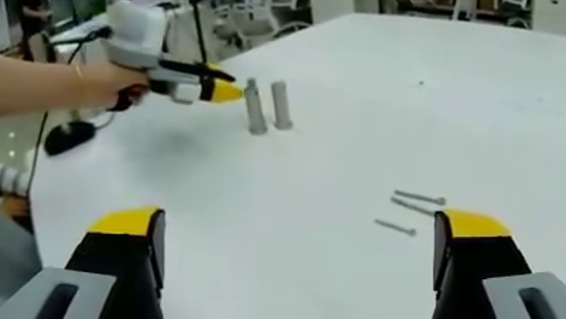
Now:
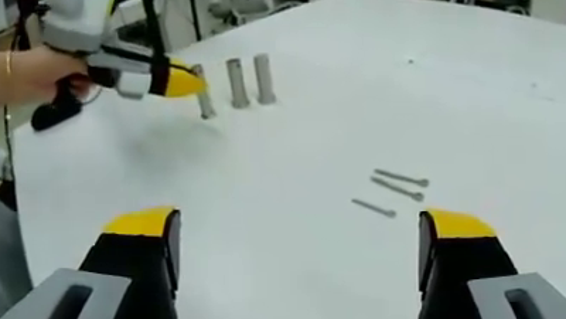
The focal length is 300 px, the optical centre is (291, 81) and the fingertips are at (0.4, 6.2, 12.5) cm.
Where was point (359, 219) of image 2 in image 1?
[379, 240]
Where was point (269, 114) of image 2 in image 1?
[287, 139]
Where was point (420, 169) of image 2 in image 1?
[437, 188]
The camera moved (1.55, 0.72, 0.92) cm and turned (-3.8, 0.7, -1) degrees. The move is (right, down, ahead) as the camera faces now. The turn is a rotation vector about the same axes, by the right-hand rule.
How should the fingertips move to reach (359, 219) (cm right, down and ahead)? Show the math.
In image 1: (379, 240)
Lens distortion: too large to triangulate
Estimated depth ≈ 21.6 cm
Right of the camera ≈ 5.5 cm
Down from the camera ≈ 11.0 cm
Offset = (right, down, depth) - fingertips = (5.5, 11.0, 21.6) - (0.4, 6.2, 12.5) = (5.1, 4.8, 9.1) cm
Between the fingers? no
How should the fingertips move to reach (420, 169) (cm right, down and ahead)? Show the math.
In image 1: (437, 188)
Lens distortion: too large to triangulate
Estimated depth ≈ 25.6 cm
Right of the camera ≈ 12.3 cm
Down from the camera ≈ 8.3 cm
Offset = (right, down, depth) - fingertips = (12.3, 8.3, 25.6) - (0.4, 6.2, 12.5) = (11.9, 2.1, 13.1) cm
Between the fingers? no
